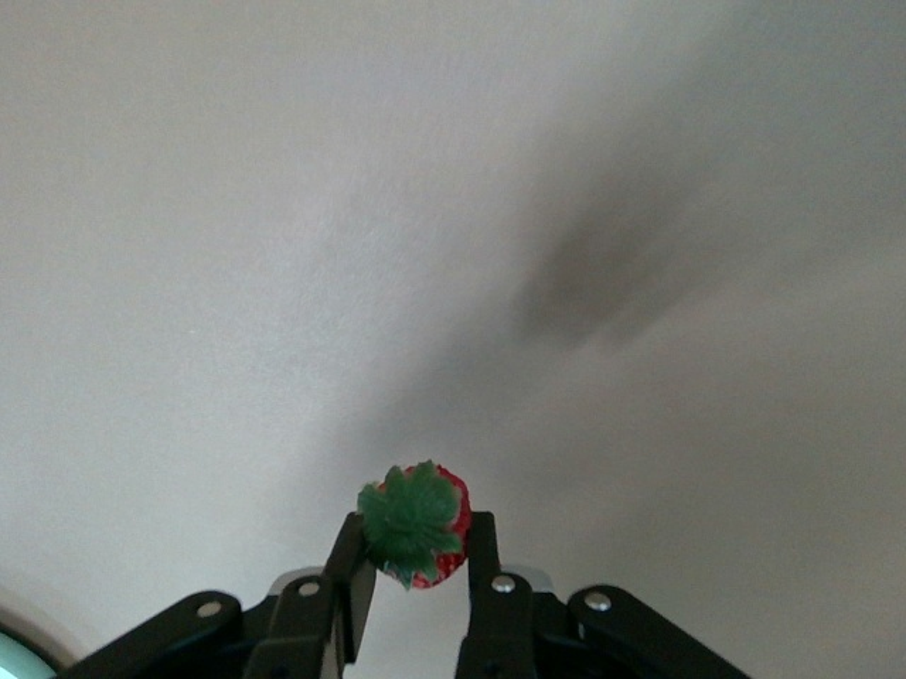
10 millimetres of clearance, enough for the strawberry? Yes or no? no
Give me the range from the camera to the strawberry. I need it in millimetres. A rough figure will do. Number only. 143
